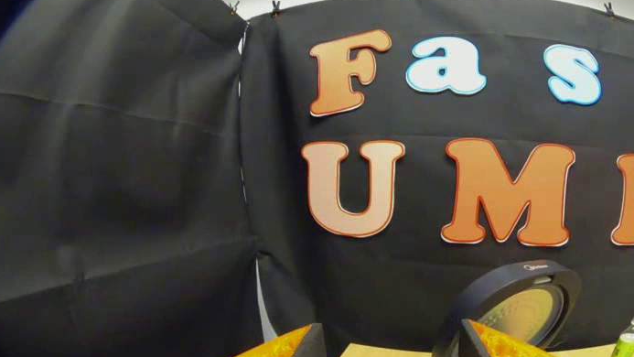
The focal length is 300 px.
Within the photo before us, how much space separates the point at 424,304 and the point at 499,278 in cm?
54.3

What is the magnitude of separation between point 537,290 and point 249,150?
93.7cm

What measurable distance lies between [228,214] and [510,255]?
85.1 cm

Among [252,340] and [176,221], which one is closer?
[176,221]

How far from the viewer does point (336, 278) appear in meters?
0.87

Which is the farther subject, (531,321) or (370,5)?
(370,5)

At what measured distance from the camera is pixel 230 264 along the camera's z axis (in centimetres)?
85.7

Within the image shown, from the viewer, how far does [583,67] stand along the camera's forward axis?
1.792 feet

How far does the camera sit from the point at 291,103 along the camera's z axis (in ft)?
3.17

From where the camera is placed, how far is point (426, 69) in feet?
2.51

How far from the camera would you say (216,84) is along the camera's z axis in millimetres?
913

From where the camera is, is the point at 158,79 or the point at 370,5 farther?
the point at 370,5

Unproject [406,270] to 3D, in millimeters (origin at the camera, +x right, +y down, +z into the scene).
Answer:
(245, 295, 757)

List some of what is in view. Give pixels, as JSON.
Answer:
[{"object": "small bottle", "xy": [626, 343]}]

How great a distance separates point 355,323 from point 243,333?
0.39 meters

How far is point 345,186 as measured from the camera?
0.86 metres

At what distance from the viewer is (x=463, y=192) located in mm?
688

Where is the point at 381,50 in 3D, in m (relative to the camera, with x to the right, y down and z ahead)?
(0.178, -0.463, 0.833)
